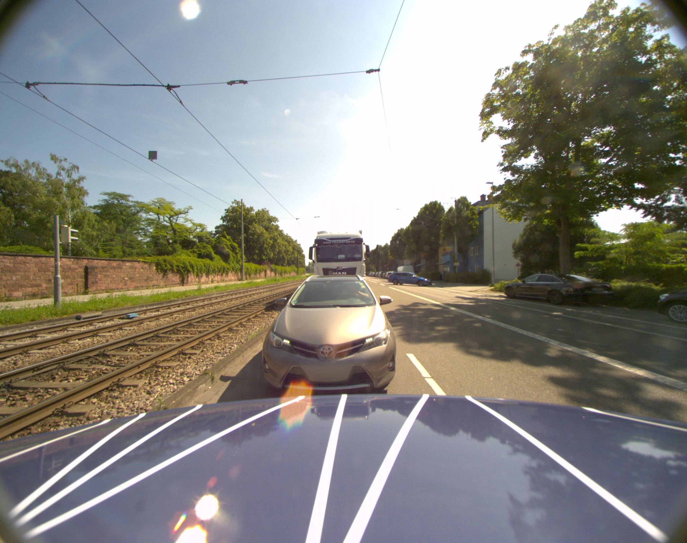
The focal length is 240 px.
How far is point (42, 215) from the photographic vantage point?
92.8ft

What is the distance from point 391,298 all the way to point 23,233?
1616 inches

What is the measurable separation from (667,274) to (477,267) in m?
21.0

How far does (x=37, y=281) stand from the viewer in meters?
11.3

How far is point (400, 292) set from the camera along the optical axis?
1794cm

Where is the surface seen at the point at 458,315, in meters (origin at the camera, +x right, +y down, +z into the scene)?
(3.96, 1.45, 8.39)

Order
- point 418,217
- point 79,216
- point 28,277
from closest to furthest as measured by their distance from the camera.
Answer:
point 28,277 < point 79,216 < point 418,217

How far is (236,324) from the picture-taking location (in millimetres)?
7152

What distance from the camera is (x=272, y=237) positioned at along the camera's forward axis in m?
52.7

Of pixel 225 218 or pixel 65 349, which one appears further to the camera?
pixel 225 218

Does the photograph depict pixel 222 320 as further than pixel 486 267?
No

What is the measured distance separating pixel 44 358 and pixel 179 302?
7889 millimetres

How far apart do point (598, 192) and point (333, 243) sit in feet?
48.2

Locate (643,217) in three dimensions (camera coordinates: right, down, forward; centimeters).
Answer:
(2784, -529, 2252)

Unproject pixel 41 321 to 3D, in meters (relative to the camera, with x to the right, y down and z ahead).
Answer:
(-8.81, 1.37, 7.01)

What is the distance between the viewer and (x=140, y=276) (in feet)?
55.7

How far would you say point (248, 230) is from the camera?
49.3 metres

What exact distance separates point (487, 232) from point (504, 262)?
4.33m

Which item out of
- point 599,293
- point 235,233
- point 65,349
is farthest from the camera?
point 235,233

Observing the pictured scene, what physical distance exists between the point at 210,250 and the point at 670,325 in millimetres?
31885

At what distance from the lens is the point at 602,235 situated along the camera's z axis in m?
15.6

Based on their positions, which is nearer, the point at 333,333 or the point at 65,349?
the point at 333,333

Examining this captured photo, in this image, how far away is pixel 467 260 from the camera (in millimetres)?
35213
